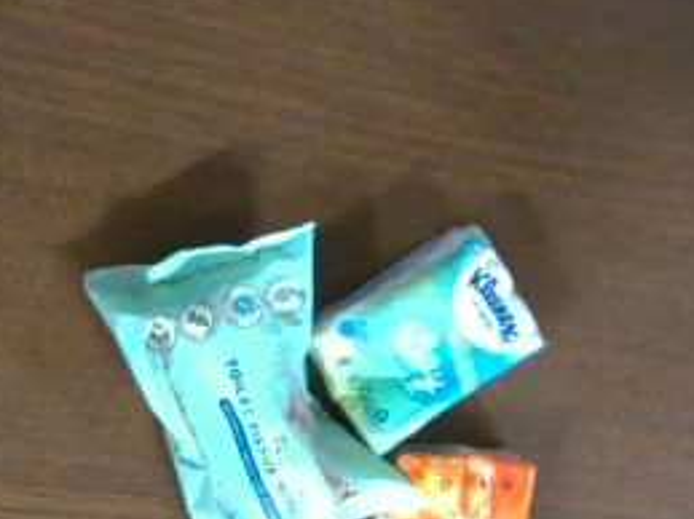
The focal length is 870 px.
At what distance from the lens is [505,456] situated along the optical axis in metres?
0.32

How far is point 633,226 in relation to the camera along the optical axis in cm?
36.3

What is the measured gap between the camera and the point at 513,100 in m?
0.35

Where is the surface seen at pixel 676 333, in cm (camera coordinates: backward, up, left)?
(-36.6, -3.1, -13.1)

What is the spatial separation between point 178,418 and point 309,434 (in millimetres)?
45

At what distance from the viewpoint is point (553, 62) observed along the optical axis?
358 mm

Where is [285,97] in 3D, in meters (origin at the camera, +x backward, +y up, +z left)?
(-0.333, 0.060, 0.024)

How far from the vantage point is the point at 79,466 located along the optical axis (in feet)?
1.01

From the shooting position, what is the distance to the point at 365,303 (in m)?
0.31

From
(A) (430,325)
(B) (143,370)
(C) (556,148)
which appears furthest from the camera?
(C) (556,148)

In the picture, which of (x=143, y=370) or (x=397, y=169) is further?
(x=397, y=169)

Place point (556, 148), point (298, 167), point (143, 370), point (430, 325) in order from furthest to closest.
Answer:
point (556, 148), point (298, 167), point (430, 325), point (143, 370)

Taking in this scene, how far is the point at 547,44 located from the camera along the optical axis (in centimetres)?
35.8

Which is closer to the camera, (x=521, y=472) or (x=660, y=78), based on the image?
(x=521, y=472)

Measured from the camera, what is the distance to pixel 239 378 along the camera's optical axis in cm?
28.8

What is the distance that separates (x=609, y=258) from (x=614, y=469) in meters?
0.09

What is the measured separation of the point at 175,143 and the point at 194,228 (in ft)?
0.11

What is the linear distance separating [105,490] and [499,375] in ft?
0.49

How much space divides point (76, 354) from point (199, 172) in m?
0.08

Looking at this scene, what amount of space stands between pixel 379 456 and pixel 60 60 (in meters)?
0.18

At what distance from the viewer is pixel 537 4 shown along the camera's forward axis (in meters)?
0.36

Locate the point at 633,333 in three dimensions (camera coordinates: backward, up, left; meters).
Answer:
(-0.361, -0.030, -0.113)

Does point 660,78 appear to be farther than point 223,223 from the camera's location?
Yes
